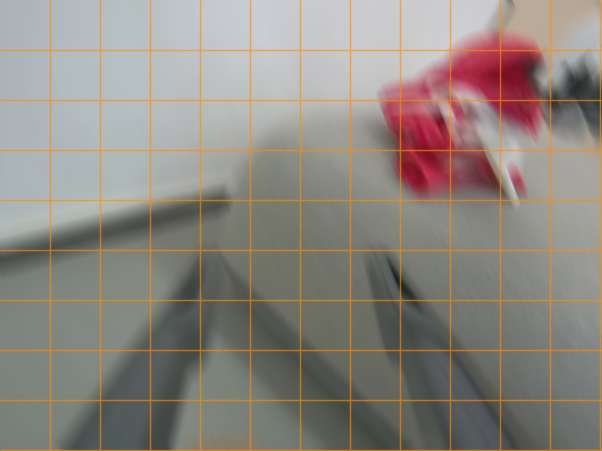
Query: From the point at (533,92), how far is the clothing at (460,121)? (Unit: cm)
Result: approx. 8.5 cm
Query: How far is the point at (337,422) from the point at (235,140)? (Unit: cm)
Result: approx. 56.3 cm
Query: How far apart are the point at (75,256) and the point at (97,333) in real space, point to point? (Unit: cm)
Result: approx. 16.7 cm
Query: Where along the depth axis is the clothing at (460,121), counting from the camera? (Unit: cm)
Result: approx. 40.8 cm
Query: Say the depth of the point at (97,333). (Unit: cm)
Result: approx. 49.5 cm
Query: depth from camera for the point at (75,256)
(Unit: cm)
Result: approx. 58.9 cm
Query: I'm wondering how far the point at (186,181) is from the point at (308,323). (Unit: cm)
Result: approx. 41.5 cm
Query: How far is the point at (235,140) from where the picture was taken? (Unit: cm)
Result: approx. 75.8 cm
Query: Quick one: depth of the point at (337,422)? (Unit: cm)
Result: approx. 51.3 cm
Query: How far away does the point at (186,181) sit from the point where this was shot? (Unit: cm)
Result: approx. 72.0 cm
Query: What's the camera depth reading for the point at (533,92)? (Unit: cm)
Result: approx. 40.1 cm
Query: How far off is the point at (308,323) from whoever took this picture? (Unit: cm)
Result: approx. 46.2 cm
